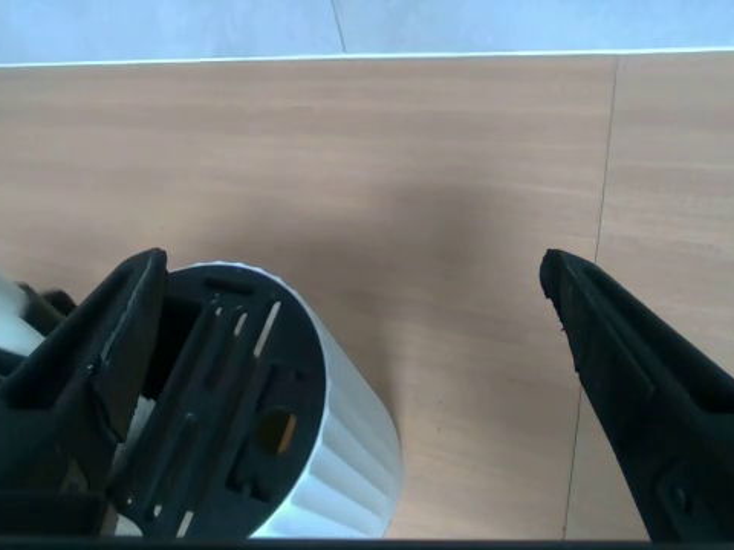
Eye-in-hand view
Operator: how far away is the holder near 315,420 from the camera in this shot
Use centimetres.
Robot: about 21.0 centimetres
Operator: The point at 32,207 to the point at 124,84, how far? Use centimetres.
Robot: about 25.2 centimetres
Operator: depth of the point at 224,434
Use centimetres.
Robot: about 21.5 centimetres
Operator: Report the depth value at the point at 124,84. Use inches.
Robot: about 30.4 inches
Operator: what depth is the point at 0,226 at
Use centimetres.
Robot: about 65.2 centimetres
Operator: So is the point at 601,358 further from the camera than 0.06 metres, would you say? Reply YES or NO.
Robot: YES
